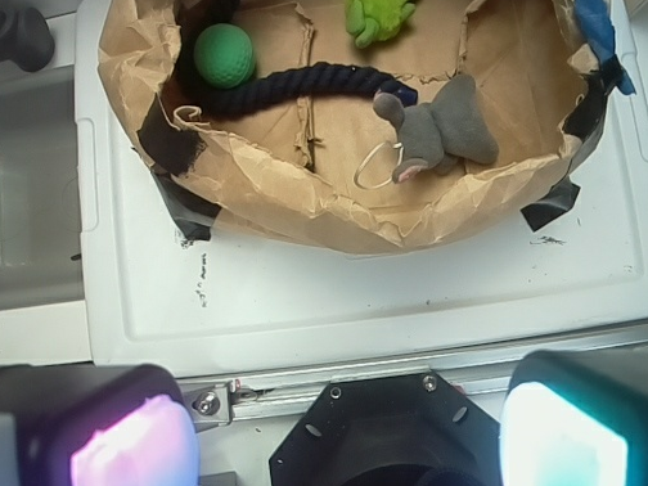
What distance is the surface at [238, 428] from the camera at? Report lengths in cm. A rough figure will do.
29cm

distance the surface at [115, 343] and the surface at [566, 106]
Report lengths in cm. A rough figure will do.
35cm

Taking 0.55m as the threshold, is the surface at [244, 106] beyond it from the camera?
no

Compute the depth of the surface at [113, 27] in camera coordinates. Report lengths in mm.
203mm

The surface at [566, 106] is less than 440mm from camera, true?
yes

